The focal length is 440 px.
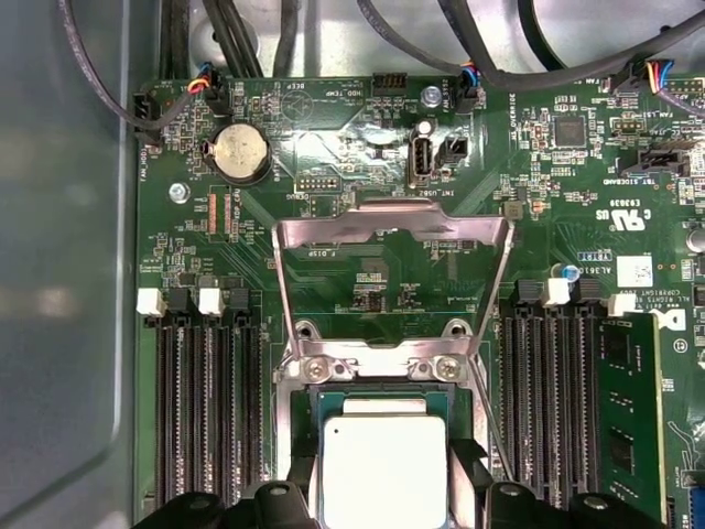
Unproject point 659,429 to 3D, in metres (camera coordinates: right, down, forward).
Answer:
(0.089, 0.046, 0.125)

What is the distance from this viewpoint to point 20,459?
0.355 feet

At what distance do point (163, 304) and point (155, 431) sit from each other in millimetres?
47

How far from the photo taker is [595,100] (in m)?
0.16

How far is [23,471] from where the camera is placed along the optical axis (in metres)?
0.11

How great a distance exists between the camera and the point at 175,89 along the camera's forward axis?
0.540 ft

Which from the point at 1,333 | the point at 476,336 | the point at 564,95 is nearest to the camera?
the point at 1,333

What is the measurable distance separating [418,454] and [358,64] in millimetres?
152

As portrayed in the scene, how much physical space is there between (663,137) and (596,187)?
0.03 m

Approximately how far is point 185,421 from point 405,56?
16.6 cm

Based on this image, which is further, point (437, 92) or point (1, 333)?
point (437, 92)

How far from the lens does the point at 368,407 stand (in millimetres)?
151

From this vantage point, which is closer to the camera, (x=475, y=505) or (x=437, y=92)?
(x=475, y=505)

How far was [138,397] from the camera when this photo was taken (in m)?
0.16

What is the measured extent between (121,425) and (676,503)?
0.20 m

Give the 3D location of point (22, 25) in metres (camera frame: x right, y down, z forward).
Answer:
(-0.084, -0.062, 0.110)

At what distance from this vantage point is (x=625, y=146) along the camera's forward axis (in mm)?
163

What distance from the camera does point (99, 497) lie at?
0.461ft

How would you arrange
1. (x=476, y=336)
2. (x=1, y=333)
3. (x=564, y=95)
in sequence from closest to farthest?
(x=1, y=333) → (x=476, y=336) → (x=564, y=95)

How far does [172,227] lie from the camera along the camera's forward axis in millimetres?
162

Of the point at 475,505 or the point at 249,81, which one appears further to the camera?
the point at 249,81

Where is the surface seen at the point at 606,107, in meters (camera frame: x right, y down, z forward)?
(0.096, -0.062, 0.163)

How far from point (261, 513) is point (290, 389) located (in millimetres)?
64
